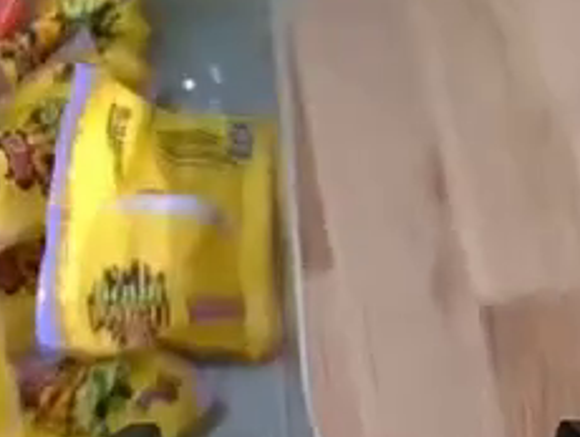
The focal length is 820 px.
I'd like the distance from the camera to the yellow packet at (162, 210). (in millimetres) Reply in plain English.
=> Roughly 242 mm.
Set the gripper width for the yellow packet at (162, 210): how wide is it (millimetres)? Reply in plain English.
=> Probably around 69 mm.
